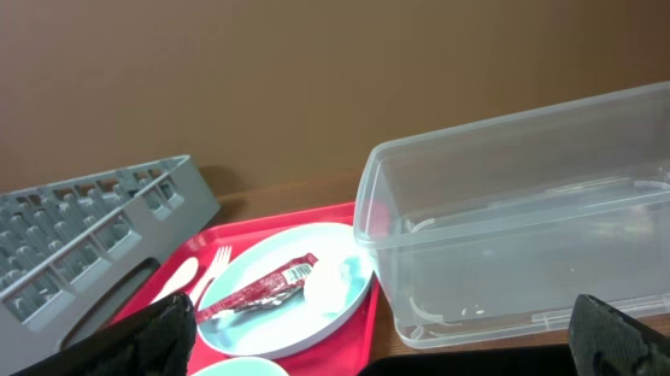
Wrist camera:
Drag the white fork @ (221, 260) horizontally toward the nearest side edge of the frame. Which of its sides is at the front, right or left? Left
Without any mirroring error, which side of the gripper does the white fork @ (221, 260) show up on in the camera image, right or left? Left
